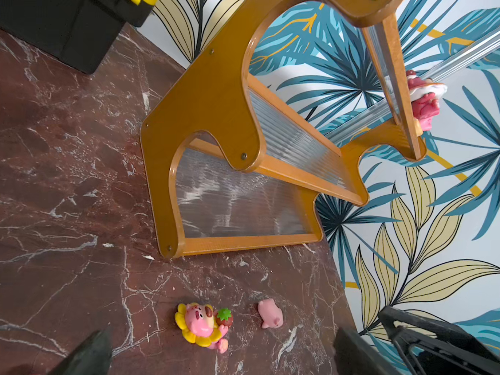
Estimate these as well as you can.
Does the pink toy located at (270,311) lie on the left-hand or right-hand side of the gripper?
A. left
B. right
B
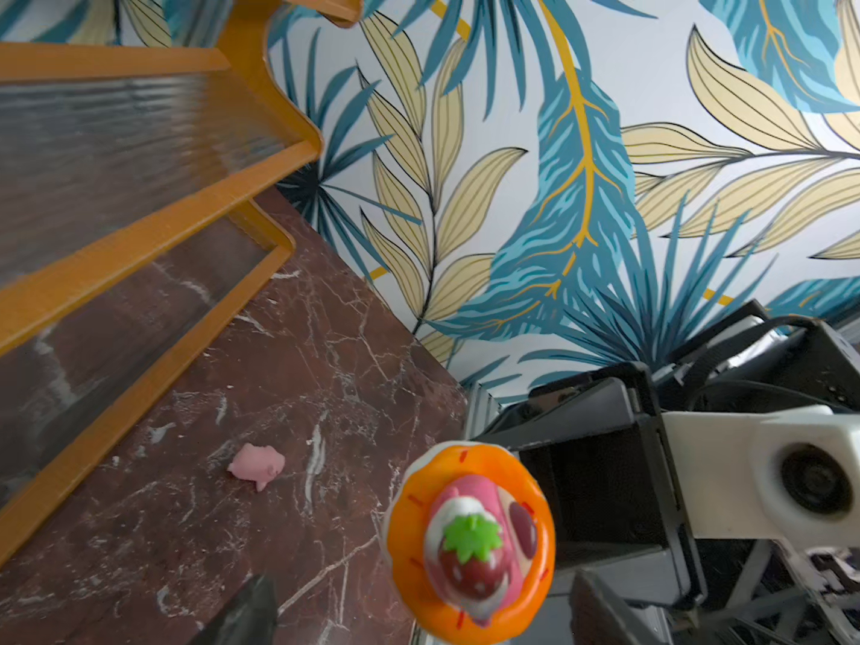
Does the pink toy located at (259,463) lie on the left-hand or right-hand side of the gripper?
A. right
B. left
B
